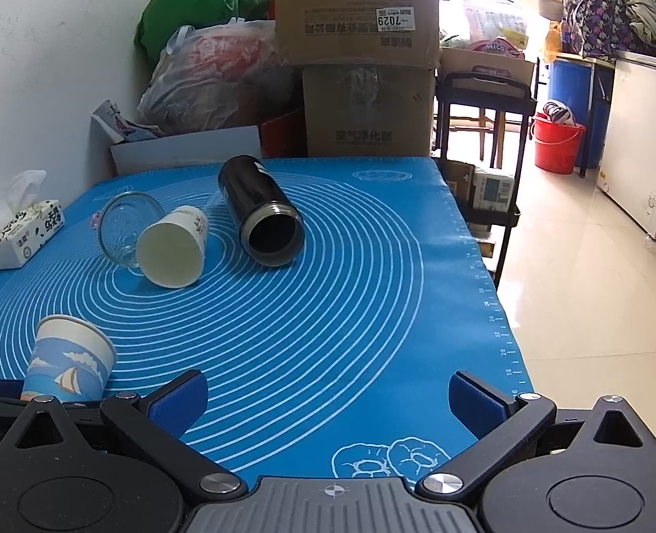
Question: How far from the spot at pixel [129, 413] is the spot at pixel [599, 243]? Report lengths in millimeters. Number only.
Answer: 1668

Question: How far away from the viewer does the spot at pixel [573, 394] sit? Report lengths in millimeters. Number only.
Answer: 715

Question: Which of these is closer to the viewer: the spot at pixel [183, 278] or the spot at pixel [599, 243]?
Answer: spot at pixel [183, 278]

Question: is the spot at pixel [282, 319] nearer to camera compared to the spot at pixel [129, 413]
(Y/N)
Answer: N

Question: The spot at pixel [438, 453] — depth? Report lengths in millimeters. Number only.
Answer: 194

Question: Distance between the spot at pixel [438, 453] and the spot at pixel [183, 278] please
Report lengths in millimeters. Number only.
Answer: 271

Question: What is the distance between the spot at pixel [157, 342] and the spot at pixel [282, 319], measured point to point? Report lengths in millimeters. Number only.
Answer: 108

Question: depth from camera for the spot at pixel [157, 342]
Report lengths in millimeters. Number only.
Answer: 287

